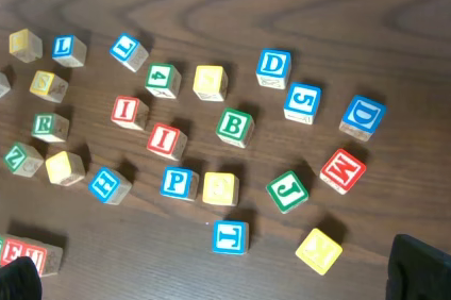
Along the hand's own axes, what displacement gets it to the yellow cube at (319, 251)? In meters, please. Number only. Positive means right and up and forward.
(0.103, -0.139, 0.170)
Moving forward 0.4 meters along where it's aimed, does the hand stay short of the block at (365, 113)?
No
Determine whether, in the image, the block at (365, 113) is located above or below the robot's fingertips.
Above
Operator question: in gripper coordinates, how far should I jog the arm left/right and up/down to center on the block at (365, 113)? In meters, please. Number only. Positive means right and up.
(0.151, -0.032)
